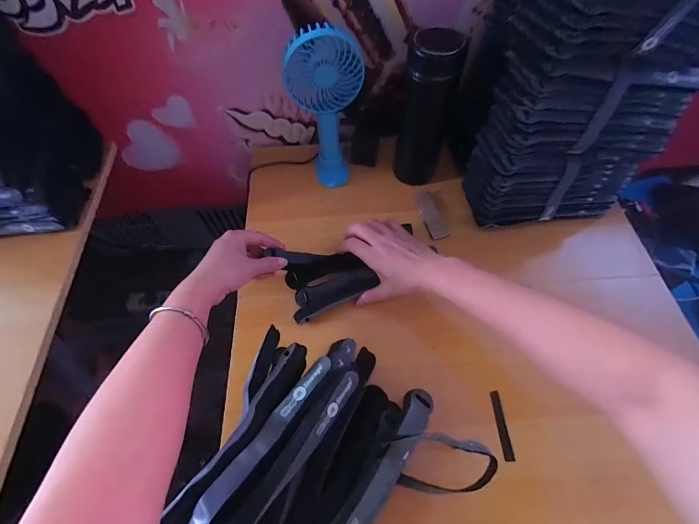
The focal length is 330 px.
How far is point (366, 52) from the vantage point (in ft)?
1.672

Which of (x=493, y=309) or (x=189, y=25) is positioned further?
(x=189, y=25)

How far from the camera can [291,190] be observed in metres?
0.538

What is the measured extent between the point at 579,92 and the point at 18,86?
2.224ft

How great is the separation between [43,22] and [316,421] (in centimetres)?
62.3

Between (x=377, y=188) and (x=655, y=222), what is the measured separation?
1.792 ft

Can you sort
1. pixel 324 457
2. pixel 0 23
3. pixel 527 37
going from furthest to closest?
pixel 0 23
pixel 527 37
pixel 324 457

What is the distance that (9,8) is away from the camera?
16.88 inches

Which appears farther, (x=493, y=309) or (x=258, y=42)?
(x=258, y=42)

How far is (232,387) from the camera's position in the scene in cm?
39.8

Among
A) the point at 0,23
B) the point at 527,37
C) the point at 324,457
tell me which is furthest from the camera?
the point at 0,23

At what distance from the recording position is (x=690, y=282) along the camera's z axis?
1.898ft

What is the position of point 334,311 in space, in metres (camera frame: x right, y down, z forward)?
(-0.021, 0.071, 0.469)

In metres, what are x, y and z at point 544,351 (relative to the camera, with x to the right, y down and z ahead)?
(0.176, 0.081, 0.295)

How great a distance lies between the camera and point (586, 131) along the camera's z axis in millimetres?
403

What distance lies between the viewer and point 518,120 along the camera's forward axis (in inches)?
15.35

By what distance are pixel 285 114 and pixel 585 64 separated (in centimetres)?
43.4

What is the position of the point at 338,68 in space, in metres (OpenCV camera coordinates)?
(-0.014, -0.253, 0.427)

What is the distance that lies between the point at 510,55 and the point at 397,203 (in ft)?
0.774

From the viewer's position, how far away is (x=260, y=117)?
57.7 centimetres

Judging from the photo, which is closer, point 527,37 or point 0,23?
point 527,37

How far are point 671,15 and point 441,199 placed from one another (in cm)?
31.1

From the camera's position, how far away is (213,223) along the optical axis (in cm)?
92.1
